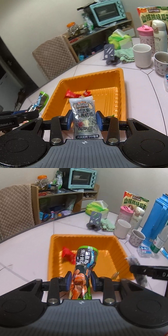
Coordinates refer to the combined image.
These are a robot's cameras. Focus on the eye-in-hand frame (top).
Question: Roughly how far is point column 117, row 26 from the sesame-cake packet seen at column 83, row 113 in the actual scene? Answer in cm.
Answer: Roughly 128.4 cm.

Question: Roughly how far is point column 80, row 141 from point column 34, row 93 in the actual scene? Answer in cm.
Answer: Roughly 66.6 cm.

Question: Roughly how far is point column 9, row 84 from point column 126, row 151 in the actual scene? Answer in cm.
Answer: Roughly 315.5 cm.

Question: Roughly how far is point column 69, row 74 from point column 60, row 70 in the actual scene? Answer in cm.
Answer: Roughly 66.6 cm.

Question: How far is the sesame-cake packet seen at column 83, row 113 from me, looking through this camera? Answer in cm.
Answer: Roughly 13.1 cm.

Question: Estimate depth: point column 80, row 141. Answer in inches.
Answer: Roughly 2.2 in.

